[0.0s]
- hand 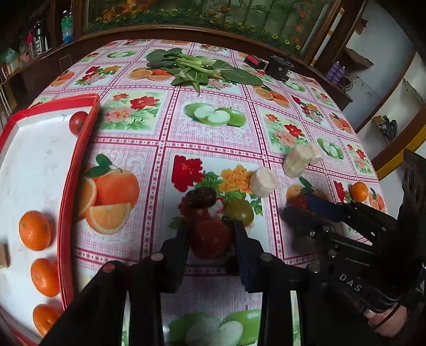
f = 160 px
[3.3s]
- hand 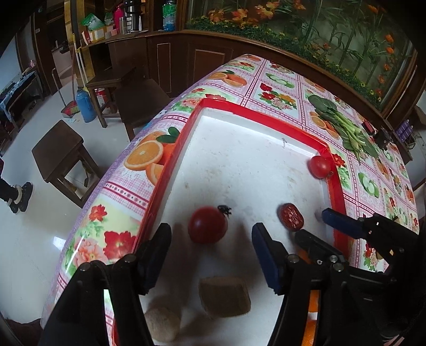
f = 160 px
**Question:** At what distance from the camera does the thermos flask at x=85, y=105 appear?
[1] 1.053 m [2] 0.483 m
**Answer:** [1]

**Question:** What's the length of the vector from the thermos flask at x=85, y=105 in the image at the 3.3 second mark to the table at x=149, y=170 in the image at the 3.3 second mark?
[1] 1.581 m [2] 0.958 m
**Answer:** [1]

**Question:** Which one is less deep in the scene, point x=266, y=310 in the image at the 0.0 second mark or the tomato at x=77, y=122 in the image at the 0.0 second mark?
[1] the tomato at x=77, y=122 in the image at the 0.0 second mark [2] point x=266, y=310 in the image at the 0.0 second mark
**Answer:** [2]

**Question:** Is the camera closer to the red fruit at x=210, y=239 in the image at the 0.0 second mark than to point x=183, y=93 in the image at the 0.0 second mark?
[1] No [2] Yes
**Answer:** [2]

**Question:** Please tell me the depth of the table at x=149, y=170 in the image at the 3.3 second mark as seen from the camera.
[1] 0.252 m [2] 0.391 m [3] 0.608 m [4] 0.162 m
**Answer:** [4]

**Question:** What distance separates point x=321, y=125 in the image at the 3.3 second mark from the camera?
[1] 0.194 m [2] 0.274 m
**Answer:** [2]

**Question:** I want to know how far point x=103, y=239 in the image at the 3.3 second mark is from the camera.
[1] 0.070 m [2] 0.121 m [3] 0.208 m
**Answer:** [2]

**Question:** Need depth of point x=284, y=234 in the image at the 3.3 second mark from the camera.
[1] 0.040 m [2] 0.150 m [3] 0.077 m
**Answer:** [2]

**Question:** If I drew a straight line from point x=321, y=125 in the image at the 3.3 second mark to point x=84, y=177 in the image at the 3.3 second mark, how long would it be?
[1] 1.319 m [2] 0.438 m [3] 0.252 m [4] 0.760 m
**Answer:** [1]

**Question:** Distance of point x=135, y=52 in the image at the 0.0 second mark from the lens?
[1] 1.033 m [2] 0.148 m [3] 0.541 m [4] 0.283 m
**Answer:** [4]

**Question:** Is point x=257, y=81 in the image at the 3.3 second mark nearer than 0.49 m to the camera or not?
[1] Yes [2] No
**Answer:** [1]

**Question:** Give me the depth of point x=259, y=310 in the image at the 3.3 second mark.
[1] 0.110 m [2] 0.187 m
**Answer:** [1]

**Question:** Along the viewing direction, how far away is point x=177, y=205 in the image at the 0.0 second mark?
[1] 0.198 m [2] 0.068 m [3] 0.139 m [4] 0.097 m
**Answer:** [3]

